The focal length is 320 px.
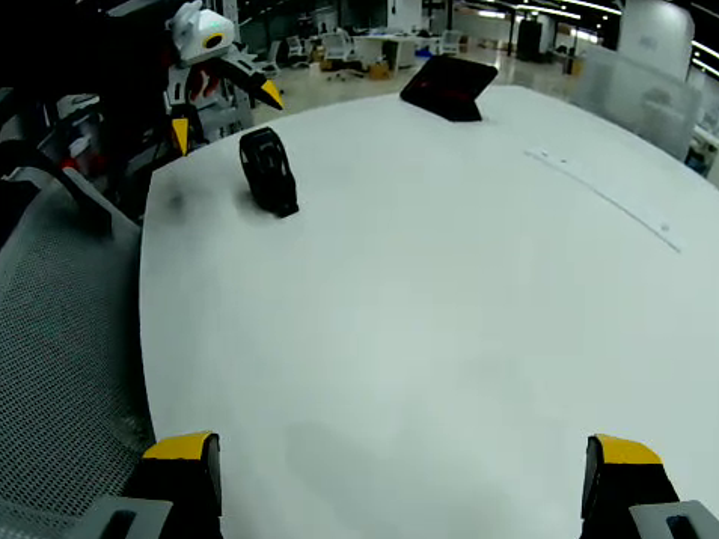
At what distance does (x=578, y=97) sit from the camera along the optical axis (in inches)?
33.25

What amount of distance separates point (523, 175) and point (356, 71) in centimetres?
462.0

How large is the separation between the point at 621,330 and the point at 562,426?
114 mm

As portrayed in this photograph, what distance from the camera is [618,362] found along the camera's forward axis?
0.183m

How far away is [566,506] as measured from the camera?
121 mm

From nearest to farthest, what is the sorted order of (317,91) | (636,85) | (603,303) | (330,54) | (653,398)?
(653,398), (603,303), (636,85), (317,91), (330,54)

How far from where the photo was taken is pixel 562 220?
31.0 centimetres

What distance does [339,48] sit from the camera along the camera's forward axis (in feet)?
13.241

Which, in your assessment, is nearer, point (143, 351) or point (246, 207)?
point (143, 351)

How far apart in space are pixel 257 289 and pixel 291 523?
189mm

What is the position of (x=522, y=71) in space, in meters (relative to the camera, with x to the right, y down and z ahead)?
(2.459, -3.234, 3.891)

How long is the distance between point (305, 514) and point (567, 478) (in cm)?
16.1

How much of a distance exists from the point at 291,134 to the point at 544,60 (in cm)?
614.6

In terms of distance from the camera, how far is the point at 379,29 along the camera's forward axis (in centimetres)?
432.2

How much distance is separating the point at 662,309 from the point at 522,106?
2.101ft

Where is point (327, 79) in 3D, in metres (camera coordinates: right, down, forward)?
(-0.526, -2.671, 3.912)

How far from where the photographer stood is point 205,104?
118.9 centimetres

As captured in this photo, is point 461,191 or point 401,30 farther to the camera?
point 401,30

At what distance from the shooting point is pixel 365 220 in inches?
12.88

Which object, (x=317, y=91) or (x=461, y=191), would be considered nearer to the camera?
(x=461, y=191)

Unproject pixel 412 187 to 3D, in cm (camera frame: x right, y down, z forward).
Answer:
(6.1, -9.8, 36.8)

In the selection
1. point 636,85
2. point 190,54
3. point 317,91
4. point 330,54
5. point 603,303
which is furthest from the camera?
point 330,54

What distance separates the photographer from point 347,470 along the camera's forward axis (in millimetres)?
162
